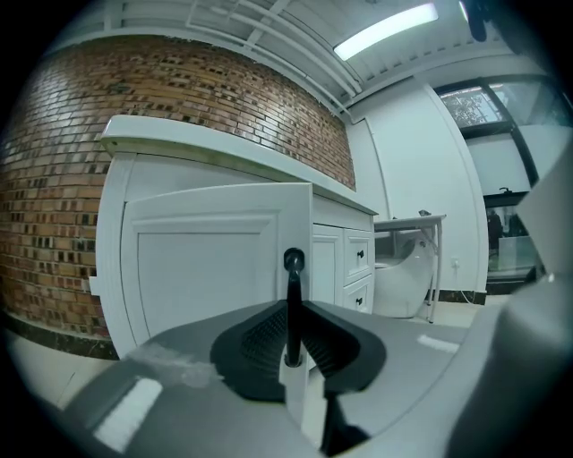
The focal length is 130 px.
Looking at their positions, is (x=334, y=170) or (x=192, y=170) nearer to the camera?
(x=192, y=170)

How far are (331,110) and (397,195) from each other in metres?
1.431

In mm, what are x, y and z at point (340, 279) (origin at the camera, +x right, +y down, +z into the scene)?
(187, 179, 458)

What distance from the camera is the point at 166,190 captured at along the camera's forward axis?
17.7 centimetres

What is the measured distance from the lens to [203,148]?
0.624 feet

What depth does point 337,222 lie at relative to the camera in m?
0.467

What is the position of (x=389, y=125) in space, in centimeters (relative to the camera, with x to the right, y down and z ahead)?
(121.5, -126.9, 115.5)

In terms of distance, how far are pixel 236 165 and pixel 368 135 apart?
1.956 m

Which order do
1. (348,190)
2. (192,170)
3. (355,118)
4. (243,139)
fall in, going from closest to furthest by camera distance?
1. (192,170)
2. (243,139)
3. (348,190)
4. (355,118)

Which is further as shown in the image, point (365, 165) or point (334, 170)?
point (365, 165)

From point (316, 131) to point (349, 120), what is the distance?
0.954 metres

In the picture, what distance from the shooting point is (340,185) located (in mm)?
435

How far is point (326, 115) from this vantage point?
1.343 meters

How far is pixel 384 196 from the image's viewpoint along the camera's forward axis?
1321 millimetres

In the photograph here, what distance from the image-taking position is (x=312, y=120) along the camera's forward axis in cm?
115.7

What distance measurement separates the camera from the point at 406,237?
1137 millimetres

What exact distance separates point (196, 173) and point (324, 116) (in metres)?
1.786
